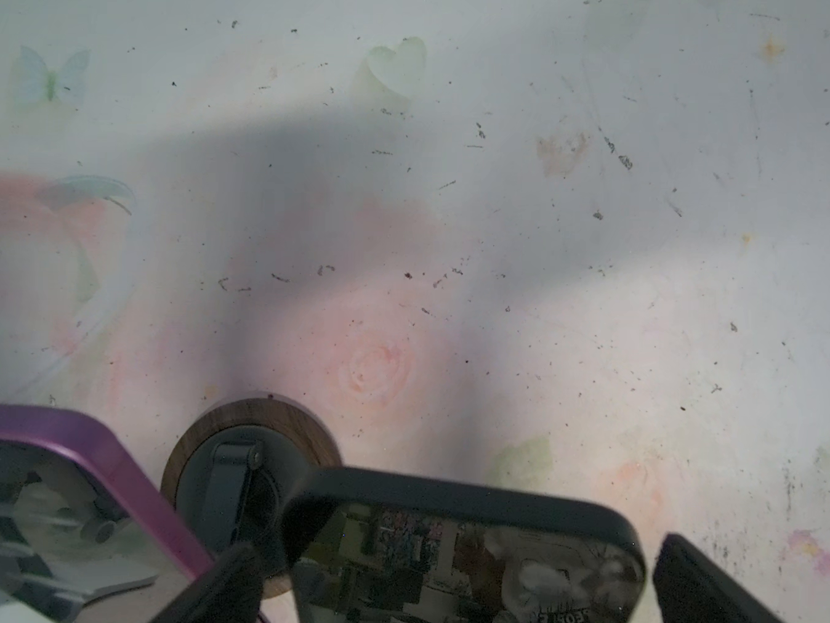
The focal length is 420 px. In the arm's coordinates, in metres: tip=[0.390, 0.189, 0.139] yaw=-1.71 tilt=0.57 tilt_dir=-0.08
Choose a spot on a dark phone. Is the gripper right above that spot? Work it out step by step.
Dark phone: at (465, 582)
Spot straight below the gripper: (457, 448)
Error right in the picture ~ 0.004 m
Error up in the picture ~ 0.004 m
Picture right, in the arm's axes = (cos(yaw), sin(yaw)) = (cos(-1.71), sin(-1.71)) = (-0.139, -0.990)
Picture up, in the arm's axes = (-sin(yaw), cos(yaw)) = (0.990, -0.139)
Move = error right * picture right + error up * picture up = 0.004 * (-0.139, -0.990) + 0.004 * (0.990, -0.139) = (0.003, -0.005) m
Target = tip + move = (0.390, 0.189) + (0.003, -0.005) = (0.393, 0.184) m
Length of the move = sqrt(0.003**2 + (-0.005)**2) = 0.006 m
Lined up (within 0.02 m)? 0.006 < 0.02, so yes
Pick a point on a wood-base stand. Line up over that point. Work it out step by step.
Wood-base stand: at (247, 413)
Spot straight below the gripper: (457, 448)
Error right in the picture ~ -0.110 m
Error up in the picture ~ 0.016 m
Picture right, in the arm's axes = (cos(yaw), sin(yaw)) = (cos(-1.71), sin(-1.71)) = (-0.139, -0.990)
Picture up, in the arm's axes = (-sin(yaw), cos(yaw)) = (0.990, -0.139)
Move = error right * picture right + error up * picture up = -0.110 * (-0.139, -0.990) + 0.016 * (0.990, -0.139) = (0.031, 0.107) m
Target = tip + move = (0.390, 0.189) + (0.031, 0.107) = (0.421, 0.296) m
Length of the move = sqrt(0.031**2 + 0.107**2) = 0.111 m
Lined up to begin with (within 0.02 m)? 0.111 >= 0.02, so no
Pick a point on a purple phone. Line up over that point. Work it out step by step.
Purple phone: at (10, 511)
Spot straight below the gripper: (457, 448)
Error right in the picture ~ -0.108 m
Error up in the picture ~ 0.006 m (measured parallel to the ground, though from here the point appears below the landing spot)
Picture right, in the arm's axes = (cos(yaw), sin(yaw)) = (cos(-1.71), sin(-1.71)) = (-0.139, -0.990)
Picture up, in the arm's axes = (-sin(yaw), cos(yaw)) = (0.990, -0.139)
Move = error right * picture right + error up * picture up = -0.108 * (-0.139, -0.990) + 0.006 * (0.990, -0.139) = (0.021, 0.106) m
Target = tip + move = (0.390, 0.189) + (0.021, 0.106) = (0.411, 0.295) m
Length of the move = sqrt(0.021**2 + 0.106**2) = 0.108 m
Lined up to begin with (within 0.02 m)? 0.108 >= 0.02, so no
